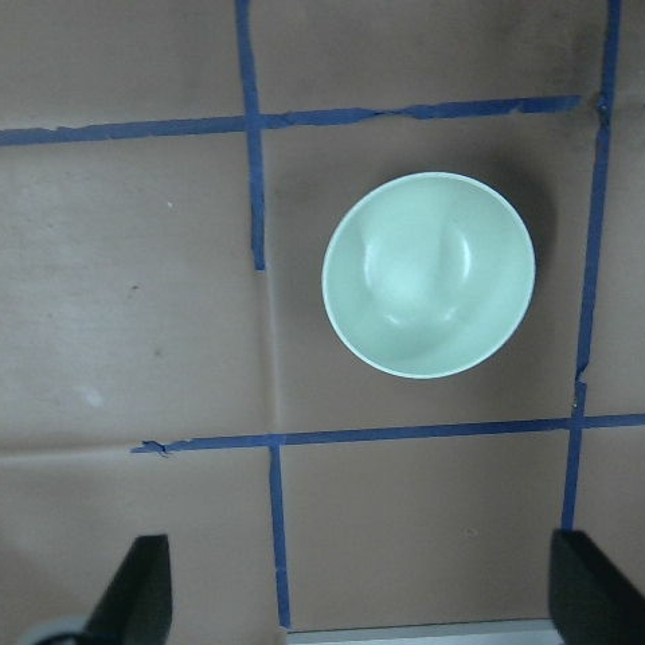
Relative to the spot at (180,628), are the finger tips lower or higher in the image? Higher
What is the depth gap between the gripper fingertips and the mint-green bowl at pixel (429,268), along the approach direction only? 295 millimeters
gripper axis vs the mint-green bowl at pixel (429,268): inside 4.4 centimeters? No
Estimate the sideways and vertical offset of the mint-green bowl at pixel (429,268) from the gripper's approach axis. Right: 72 millimeters, up: 70 millimeters
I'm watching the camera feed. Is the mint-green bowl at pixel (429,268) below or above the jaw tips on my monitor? Above
